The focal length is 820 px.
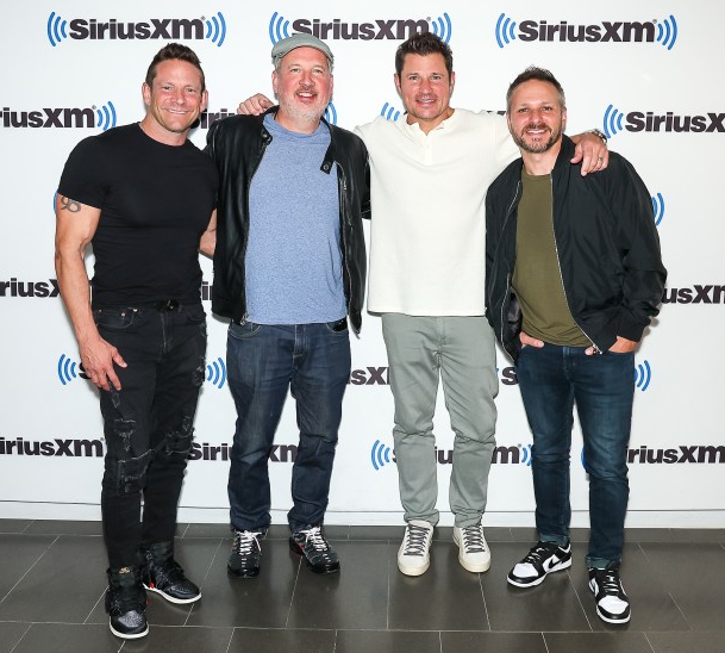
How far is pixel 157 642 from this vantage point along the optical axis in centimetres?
278

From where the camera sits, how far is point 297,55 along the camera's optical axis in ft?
9.63

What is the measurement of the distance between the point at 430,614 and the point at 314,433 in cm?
80

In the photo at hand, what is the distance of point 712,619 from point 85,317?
2.43 metres

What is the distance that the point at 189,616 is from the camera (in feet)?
9.64

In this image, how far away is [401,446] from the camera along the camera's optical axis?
3.35 m

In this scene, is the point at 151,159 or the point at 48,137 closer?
the point at 151,159

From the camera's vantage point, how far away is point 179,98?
2.68 metres

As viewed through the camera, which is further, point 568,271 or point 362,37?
point 362,37

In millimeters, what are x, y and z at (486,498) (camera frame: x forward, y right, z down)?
(3438, 520, 723)

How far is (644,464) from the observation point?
368cm

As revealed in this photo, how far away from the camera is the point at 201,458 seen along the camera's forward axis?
371cm

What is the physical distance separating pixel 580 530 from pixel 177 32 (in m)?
2.77

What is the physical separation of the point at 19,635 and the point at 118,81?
218 cm

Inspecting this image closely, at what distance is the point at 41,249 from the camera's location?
3.54 meters

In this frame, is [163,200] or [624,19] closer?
[163,200]

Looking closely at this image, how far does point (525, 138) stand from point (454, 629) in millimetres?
1725

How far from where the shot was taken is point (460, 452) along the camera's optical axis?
3340 mm

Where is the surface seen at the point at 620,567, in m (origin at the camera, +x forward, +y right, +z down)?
(3.35, 1.06, 0.99)

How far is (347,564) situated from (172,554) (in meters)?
0.71

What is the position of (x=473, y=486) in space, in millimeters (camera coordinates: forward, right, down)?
(3368, 456, 659)
